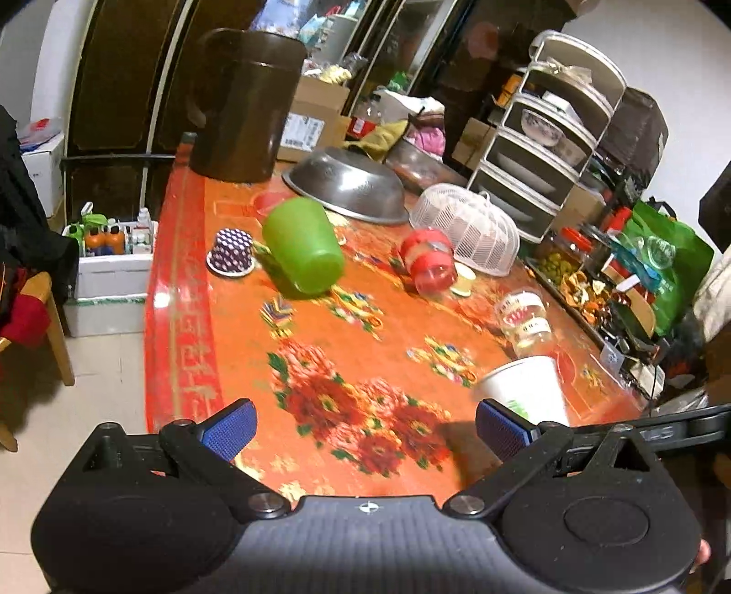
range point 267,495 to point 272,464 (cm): 14.9
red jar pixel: 430,265
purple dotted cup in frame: Yes
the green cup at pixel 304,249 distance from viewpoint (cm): 30.1
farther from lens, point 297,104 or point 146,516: point 297,104
